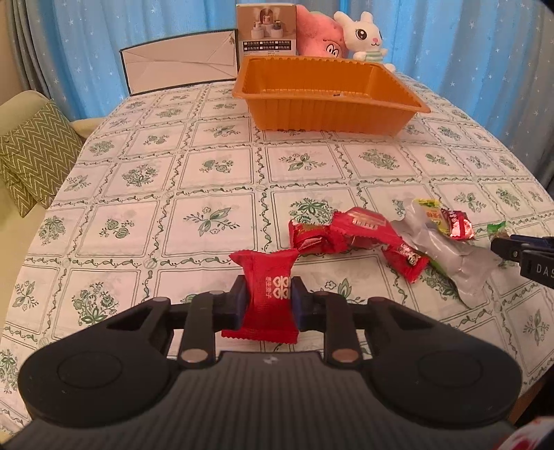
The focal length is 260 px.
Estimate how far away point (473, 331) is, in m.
0.148
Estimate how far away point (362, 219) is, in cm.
18.1
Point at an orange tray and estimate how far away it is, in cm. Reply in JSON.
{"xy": [329, 83], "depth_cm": 44.3}
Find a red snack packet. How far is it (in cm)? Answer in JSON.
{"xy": [268, 316], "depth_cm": 13.8}
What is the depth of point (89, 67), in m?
0.815
